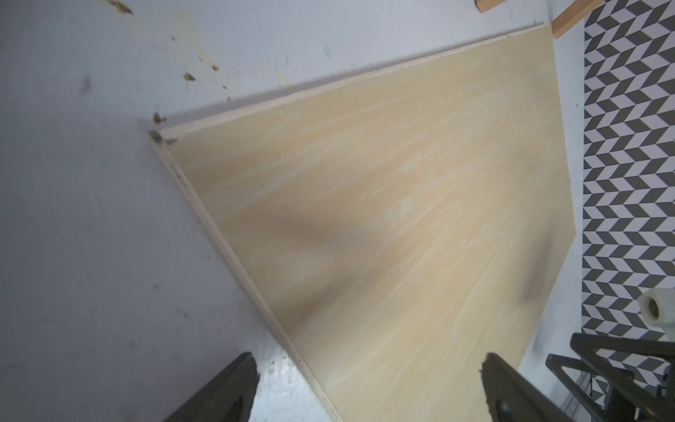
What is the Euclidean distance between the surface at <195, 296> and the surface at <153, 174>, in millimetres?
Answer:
roughly 44 millimetres
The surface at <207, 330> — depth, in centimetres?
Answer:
Maybe 9.1 centimetres.
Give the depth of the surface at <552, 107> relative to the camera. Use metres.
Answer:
About 0.334 metres from the camera.
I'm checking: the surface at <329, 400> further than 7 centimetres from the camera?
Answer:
yep
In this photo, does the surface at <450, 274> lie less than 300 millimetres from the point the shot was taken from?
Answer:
yep
